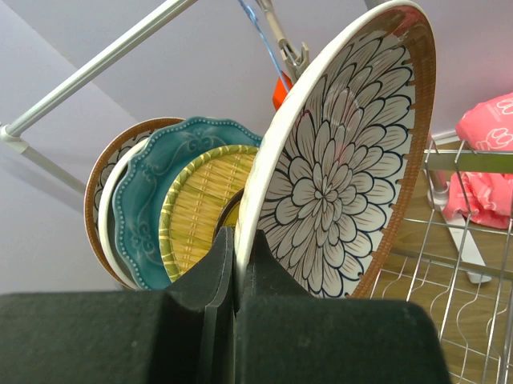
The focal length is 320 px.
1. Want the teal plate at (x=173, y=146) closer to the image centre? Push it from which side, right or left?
left
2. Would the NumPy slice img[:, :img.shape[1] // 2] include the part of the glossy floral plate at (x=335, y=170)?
no
